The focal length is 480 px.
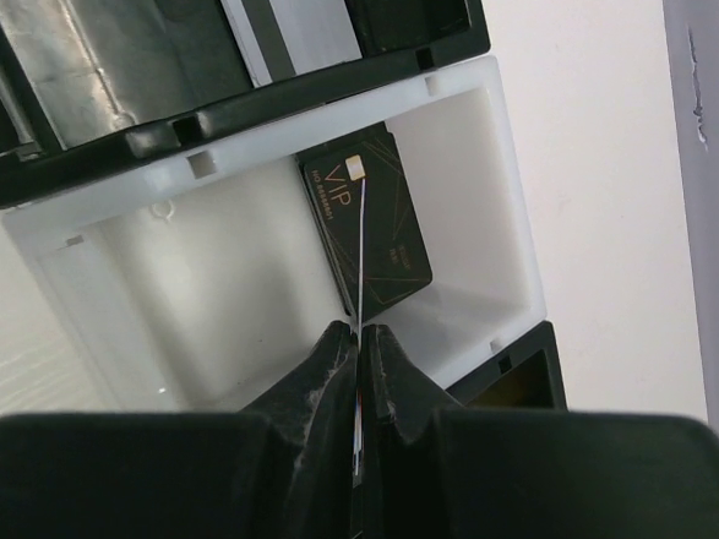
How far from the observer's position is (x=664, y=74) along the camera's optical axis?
0.380m

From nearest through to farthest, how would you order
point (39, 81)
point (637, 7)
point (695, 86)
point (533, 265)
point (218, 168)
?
point (218, 168)
point (39, 81)
point (533, 265)
point (637, 7)
point (695, 86)

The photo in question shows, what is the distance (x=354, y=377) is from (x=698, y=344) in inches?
19.87

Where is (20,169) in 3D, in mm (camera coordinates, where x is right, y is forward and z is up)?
(-102, 144, 30)

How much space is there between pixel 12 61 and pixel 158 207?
0.071 m

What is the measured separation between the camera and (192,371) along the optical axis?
8.67 inches

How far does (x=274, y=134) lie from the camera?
0.148 metres

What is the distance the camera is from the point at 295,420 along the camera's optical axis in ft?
0.233

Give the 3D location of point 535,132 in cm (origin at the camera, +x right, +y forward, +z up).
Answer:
(11.6, 31.4, 9.0)

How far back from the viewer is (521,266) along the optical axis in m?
0.212

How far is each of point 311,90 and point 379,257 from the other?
0.375 feet

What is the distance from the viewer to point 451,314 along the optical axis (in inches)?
9.25

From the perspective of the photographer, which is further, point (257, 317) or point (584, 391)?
point (584, 391)

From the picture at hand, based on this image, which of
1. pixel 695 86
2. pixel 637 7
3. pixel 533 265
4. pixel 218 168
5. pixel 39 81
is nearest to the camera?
pixel 218 168

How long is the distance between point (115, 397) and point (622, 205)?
37.0 cm

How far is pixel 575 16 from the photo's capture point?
0.318 m

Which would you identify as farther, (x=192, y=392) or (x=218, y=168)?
(x=192, y=392)

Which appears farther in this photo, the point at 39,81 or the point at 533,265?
the point at 533,265

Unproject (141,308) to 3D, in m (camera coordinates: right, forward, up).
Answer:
(-0.093, 0.206, -0.017)

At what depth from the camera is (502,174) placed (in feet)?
0.648

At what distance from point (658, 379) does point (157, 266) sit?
44.3 cm

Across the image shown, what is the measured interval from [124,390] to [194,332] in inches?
1.73

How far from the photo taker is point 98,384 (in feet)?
0.591
